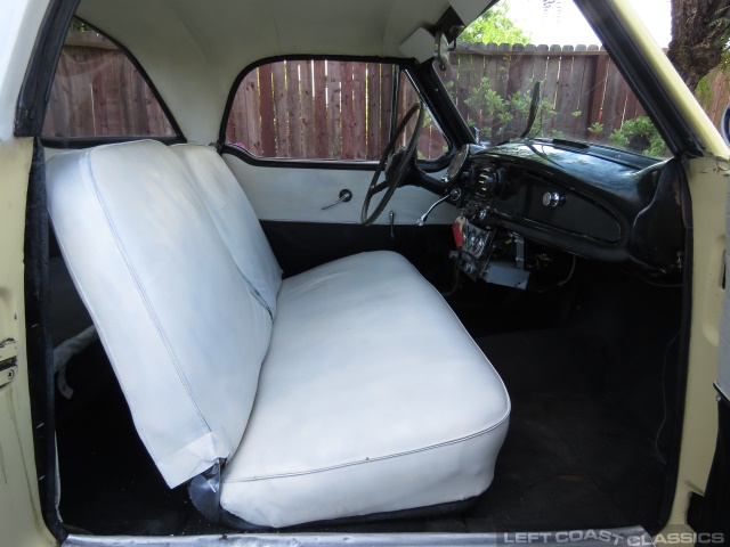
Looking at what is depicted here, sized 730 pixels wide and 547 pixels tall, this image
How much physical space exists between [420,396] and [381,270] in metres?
1.00

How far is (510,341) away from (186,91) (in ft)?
6.36

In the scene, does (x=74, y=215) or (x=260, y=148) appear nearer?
(x=74, y=215)

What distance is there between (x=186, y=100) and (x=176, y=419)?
1897 millimetres

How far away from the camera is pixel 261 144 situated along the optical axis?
9.02 ft

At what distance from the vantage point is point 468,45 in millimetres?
2062

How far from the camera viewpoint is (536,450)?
1.64 meters

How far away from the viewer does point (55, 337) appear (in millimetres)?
1548

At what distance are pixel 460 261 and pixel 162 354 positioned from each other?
5.52ft

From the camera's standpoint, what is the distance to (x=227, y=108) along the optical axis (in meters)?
2.57

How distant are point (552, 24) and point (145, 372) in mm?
1459

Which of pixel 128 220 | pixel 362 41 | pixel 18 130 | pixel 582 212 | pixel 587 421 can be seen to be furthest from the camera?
pixel 362 41

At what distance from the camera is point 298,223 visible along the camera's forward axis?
2717 mm

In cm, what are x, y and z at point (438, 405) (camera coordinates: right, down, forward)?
(16, 29, 111)

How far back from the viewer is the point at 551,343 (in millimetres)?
2281

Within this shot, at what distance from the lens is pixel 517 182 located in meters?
1.89

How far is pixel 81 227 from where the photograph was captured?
0.98 metres

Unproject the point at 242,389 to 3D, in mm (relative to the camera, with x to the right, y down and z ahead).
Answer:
(-290, 274, 1200)

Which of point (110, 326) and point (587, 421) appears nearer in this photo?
point (110, 326)

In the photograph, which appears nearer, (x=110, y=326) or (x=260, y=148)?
(x=110, y=326)

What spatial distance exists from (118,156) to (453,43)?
1.49 metres

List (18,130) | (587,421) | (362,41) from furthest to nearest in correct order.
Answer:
(362,41) > (587,421) > (18,130)

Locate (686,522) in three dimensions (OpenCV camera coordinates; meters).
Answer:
(0.67, 0.52, 1.06)
